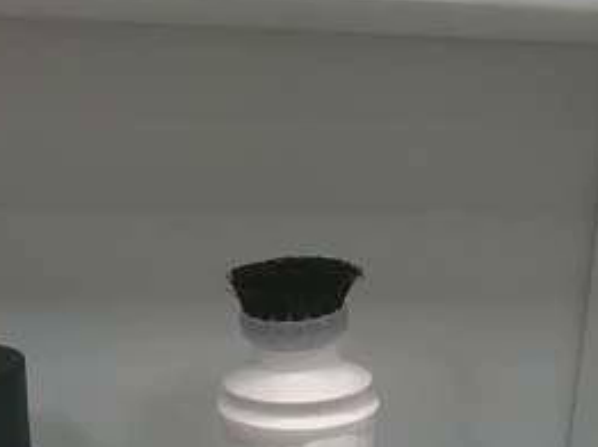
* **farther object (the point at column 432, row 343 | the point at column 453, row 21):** The point at column 432, row 343
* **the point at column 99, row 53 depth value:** 10.5 inches
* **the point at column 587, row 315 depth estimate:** 11.4 inches
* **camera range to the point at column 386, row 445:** 11.5 inches
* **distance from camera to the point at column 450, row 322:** 11.4 inches
